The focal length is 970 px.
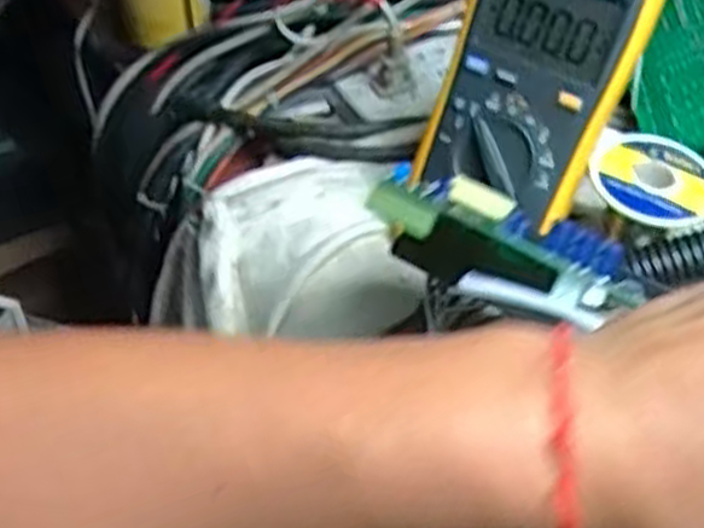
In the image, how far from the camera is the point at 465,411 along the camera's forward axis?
0.231 meters

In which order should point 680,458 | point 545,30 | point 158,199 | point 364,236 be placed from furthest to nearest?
1. point 158,199
2. point 364,236
3. point 545,30
4. point 680,458

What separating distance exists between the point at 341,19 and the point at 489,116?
18.7cm

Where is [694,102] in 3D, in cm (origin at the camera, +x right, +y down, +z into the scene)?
(19.4, -9.1, 54.1)

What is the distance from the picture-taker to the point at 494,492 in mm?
224

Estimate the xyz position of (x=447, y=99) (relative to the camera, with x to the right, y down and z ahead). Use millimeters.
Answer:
(49, -84, 492)

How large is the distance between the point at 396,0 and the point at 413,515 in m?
0.465

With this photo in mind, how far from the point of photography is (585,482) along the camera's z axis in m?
0.221

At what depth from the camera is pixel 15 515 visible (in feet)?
0.765

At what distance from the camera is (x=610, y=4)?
0.448 meters

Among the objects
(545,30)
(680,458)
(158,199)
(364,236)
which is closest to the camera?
(680,458)

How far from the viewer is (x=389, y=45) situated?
61.2 cm

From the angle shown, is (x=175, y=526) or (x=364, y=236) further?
(x=364, y=236)

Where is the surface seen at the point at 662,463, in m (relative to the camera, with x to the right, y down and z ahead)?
(0.071, 0.045, 0.218)

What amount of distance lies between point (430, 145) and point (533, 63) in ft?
0.229

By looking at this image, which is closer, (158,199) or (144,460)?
(144,460)

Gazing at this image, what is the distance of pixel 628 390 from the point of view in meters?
0.228

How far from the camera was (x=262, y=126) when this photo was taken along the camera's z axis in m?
0.604

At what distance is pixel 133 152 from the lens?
2.134 ft

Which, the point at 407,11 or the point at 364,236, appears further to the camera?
the point at 407,11

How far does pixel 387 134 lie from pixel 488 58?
4.23 inches

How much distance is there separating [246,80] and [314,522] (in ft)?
1.444

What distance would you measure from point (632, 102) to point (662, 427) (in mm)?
374
